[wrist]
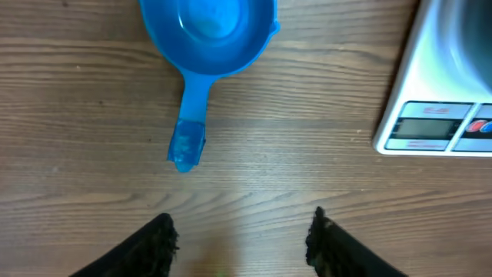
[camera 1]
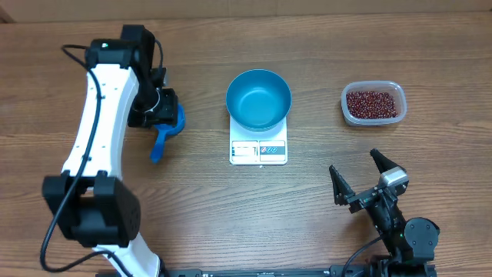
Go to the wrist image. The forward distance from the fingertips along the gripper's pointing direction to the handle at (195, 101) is 4 in.
